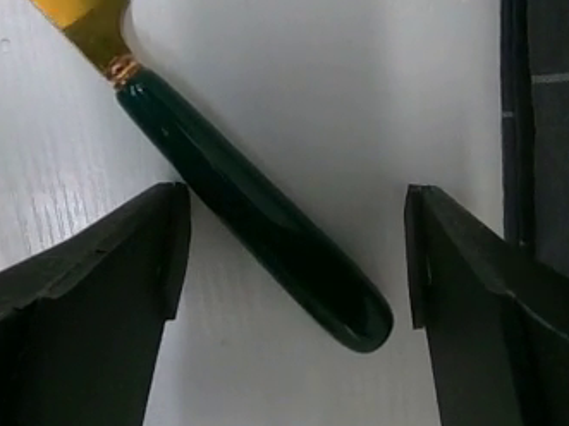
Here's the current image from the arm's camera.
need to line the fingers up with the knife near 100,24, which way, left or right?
left
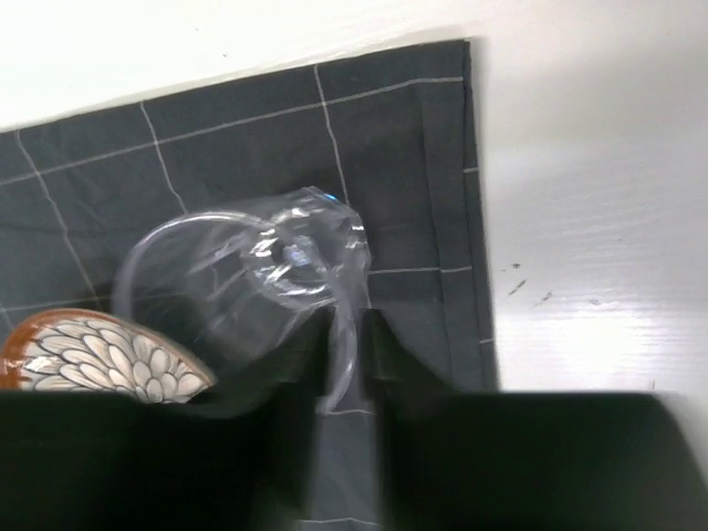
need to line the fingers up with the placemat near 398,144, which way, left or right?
right
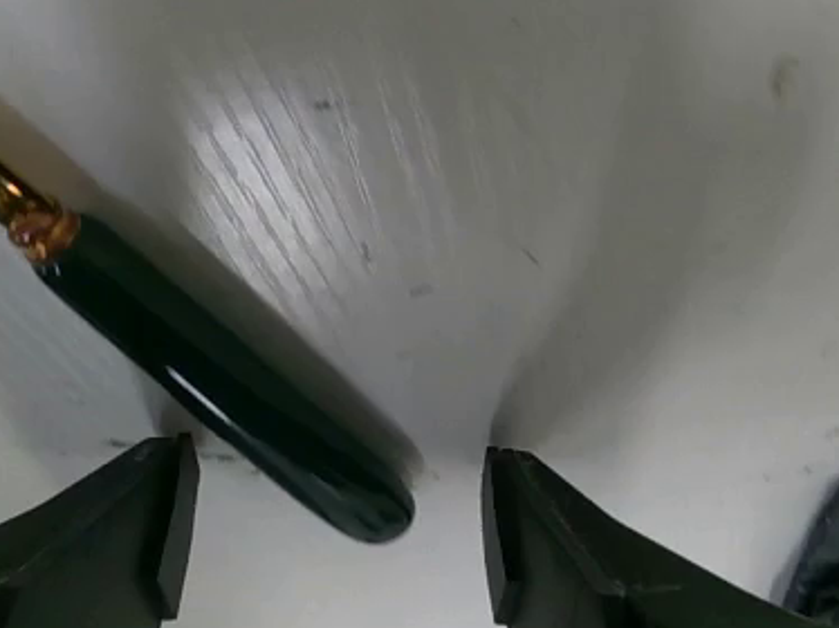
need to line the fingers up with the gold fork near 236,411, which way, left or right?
left
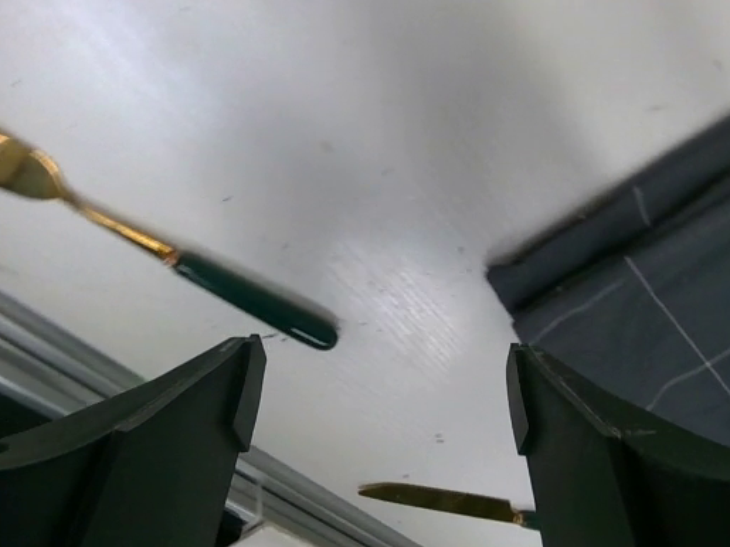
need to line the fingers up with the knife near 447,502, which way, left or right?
right
